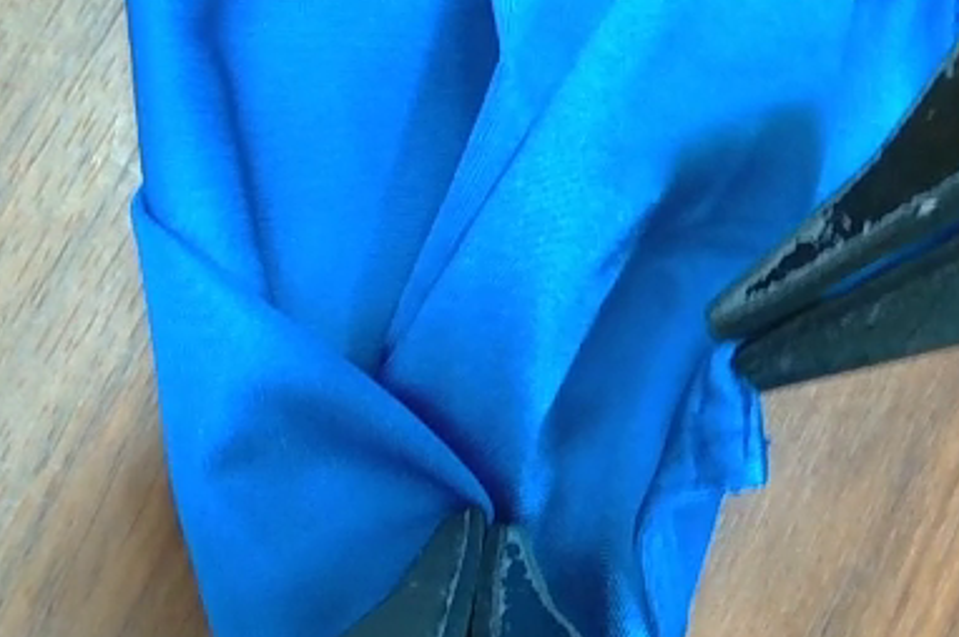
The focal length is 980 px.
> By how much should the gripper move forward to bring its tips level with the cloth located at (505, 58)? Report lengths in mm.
Roughly 55 mm.
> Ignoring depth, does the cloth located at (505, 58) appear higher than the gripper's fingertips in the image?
Yes.
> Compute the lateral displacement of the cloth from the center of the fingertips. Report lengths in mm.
4 mm to the right or so.
